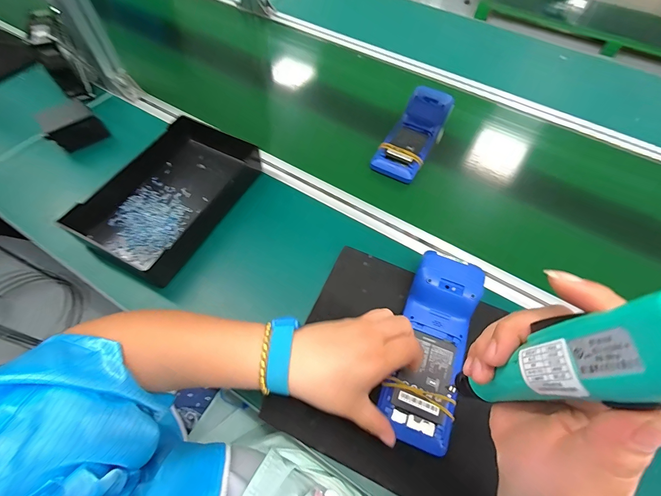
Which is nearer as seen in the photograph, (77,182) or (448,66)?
(77,182)

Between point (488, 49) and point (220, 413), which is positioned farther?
point (488, 49)

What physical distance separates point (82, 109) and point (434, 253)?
2.006 feet

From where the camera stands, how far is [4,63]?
2.136 feet

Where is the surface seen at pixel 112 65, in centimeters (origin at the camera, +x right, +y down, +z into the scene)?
(-43.1, -36.1, 62.6)

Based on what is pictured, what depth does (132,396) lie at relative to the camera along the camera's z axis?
0.286 metres

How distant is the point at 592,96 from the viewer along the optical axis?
4.718 feet

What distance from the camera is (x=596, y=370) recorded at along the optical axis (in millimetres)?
125

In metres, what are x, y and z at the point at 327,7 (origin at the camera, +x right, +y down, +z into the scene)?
(-0.010, -0.913, 1.203)

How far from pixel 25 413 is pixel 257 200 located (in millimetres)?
367

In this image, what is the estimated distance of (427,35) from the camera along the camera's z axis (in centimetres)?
147.0

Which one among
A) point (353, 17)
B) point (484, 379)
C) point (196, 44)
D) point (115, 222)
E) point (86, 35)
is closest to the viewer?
point (484, 379)

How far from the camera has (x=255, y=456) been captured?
31.8 centimetres

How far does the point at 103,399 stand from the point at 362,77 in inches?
59.35

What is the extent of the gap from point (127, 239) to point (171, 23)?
1.130m

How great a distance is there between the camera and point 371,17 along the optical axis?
1349 millimetres

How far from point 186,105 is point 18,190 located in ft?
2.855

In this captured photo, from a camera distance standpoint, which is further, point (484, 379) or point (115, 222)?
point (115, 222)

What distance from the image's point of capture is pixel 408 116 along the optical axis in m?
0.629

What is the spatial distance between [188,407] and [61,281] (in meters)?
1.044

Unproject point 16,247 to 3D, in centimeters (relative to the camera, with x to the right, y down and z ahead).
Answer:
(-103.0, -0.2, 103.7)

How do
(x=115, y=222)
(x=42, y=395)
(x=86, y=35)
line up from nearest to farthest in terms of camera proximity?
(x=42, y=395) < (x=115, y=222) < (x=86, y=35)

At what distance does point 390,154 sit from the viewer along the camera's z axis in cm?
56.5
